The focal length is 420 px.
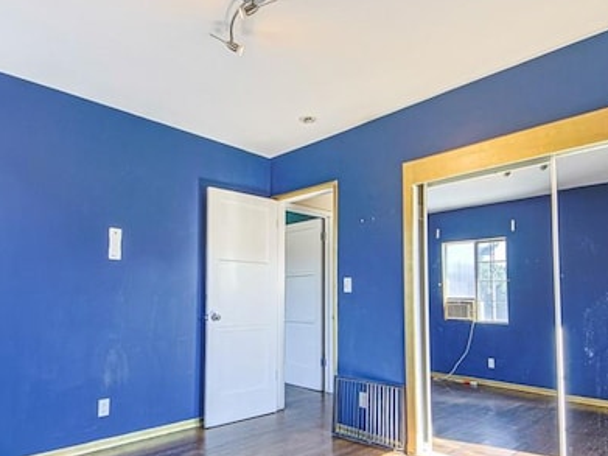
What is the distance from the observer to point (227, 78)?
3099 millimetres

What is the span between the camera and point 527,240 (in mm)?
4449

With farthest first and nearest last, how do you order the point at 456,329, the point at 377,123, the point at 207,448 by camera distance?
1. the point at 456,329
2. the point at 377,123
3. the point at 207,448

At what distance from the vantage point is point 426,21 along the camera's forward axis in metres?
2.49

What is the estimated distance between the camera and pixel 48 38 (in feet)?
8.58

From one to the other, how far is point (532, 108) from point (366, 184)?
1376 millimetres

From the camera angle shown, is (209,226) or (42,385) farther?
(209,226)

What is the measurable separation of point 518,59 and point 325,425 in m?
3.26

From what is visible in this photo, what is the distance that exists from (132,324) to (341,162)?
2.34 meters

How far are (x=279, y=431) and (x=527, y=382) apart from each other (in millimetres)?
2847

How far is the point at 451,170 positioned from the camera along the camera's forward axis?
319cm

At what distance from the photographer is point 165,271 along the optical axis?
147 inches

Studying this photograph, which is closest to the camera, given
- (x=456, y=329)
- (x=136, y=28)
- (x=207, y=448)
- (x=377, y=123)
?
(x=136, y=28)

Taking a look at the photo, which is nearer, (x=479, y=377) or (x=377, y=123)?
(x=377, y=123)

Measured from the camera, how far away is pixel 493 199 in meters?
4.29

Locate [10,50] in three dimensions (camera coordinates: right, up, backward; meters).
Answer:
(-1.85, 1.10, -2.74)

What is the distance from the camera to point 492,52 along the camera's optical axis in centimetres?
280

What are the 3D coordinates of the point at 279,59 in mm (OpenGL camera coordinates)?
(-165, 1080, -2869)

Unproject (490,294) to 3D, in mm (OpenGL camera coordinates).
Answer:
(2033, -745, -4619)

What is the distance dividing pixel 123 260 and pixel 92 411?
47.3 inches

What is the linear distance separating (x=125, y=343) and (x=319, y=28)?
8.96ft

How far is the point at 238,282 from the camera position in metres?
4.12

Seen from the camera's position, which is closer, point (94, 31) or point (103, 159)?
point (94, 31)
